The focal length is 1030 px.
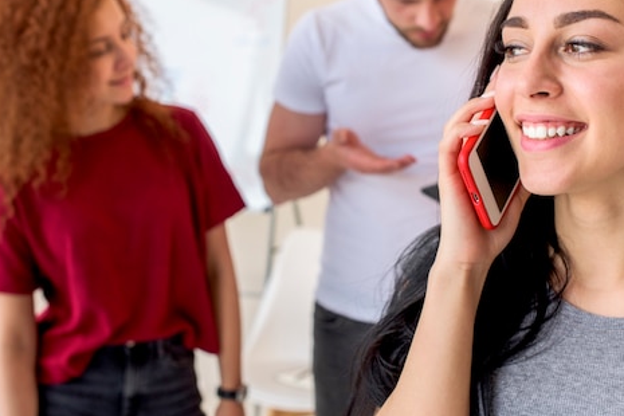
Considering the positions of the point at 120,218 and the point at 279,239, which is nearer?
the point at 120,218

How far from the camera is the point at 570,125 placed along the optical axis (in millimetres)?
1005

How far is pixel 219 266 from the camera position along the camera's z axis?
200 centimetres

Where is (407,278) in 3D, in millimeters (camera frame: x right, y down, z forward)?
(112, 83, 1211)

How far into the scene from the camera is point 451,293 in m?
1.09

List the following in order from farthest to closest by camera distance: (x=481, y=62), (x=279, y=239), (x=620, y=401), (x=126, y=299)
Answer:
(x=279, y=239) → (x=126, y=299) → (x=481, y=62) → (x=620, y=401)

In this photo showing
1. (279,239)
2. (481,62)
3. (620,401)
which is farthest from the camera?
(279,239)

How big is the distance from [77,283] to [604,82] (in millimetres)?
1099

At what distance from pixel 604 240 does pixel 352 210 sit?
94 cm

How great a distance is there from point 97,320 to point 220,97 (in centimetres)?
156

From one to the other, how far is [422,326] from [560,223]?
197mm

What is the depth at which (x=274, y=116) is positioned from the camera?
83.8 inches

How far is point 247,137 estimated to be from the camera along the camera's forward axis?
3.24 meters

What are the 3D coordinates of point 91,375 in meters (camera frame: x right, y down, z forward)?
(-0.39, 0.29, 1.83)

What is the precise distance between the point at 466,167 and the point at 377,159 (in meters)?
0.78

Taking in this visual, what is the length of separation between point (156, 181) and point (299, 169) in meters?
0.31

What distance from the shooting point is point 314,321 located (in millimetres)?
2067

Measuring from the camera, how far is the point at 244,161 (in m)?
3.23

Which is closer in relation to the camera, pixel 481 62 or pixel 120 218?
pixel 481 62

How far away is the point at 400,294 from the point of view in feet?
3.95

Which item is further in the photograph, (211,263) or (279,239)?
(279,239)

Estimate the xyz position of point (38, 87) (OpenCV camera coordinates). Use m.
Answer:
(-0.50, -0.22, 1.88)

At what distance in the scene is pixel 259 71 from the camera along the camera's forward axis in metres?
3.24
